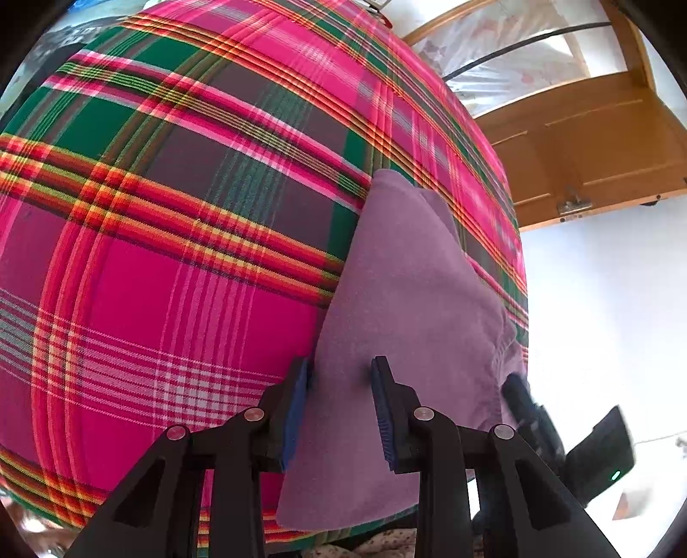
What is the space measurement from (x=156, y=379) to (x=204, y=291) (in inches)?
1.63

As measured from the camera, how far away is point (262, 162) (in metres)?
0.123

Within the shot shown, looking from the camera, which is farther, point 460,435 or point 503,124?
point 503,124

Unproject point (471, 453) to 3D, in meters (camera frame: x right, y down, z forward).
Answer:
(0.039, 0.049, 0.063)

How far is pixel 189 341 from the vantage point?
0.298 feet

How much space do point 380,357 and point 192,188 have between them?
118mm

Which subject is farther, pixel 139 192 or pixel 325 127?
pixel 325 127

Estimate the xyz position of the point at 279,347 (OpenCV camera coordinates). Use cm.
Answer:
(-2.9, 2.4, 11.6)

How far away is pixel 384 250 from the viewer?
155mm

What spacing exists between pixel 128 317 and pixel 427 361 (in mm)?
166

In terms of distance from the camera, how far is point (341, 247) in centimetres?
14.9

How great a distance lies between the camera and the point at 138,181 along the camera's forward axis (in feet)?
0.264

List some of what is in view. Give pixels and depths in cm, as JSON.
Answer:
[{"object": "plaid bedspread", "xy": [171, 257], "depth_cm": 9.0}]

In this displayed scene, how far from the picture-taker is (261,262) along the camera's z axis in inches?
4.60

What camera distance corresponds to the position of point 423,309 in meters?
0.166

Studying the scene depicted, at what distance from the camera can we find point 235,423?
2.82 inches

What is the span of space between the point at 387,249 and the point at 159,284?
0.124 meters

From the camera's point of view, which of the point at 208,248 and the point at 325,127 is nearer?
the point at 208,248
